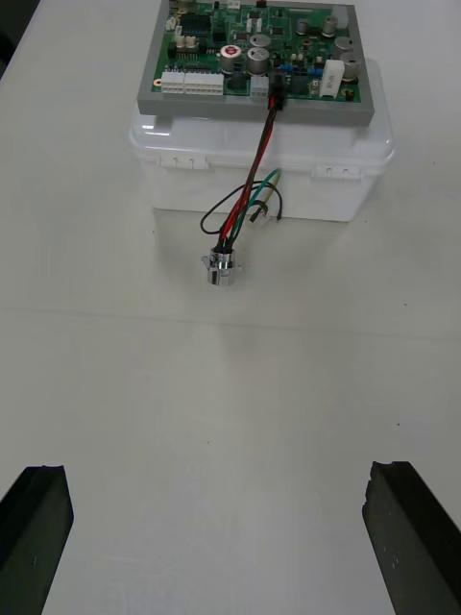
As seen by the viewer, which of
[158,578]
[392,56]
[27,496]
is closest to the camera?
[27,496]

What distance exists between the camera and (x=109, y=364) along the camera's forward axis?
13.96 inches

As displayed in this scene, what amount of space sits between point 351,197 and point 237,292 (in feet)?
0.498

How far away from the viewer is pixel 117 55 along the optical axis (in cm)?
56.3

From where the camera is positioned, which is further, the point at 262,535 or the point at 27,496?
the point at 262,535

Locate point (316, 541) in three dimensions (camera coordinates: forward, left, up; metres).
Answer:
(0.295, -0.070, -0.186)

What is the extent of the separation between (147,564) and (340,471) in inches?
6.72

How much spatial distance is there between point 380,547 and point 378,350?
29.0 cm

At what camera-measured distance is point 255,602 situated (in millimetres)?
277

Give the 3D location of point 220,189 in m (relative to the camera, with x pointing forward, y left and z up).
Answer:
(0.389, 0.007, 0.120)

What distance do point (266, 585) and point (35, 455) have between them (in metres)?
0.214

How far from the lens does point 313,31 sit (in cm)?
34.0

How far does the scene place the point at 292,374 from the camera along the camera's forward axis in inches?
13.95

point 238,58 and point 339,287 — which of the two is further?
point 339,287

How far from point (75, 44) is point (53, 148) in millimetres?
224

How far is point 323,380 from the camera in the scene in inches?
13.88

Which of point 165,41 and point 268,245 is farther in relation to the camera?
point 268,245

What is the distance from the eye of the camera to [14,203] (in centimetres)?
43.6

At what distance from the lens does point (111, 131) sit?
0.491m

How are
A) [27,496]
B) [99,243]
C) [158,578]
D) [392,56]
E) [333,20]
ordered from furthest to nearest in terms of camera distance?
[392,56], [99,243], [333,20], [158,578], [27,496]

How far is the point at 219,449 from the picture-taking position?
324 mm

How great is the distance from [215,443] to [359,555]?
141 millimetres

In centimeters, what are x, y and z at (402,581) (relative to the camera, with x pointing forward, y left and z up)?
(8.6, -4.1, -6.4)
